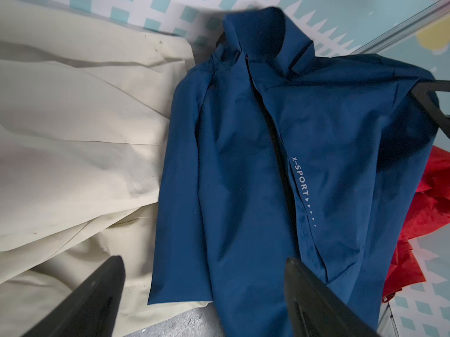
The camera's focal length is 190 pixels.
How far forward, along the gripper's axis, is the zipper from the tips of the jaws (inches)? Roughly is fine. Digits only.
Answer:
7
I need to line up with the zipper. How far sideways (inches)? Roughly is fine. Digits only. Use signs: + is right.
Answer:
4
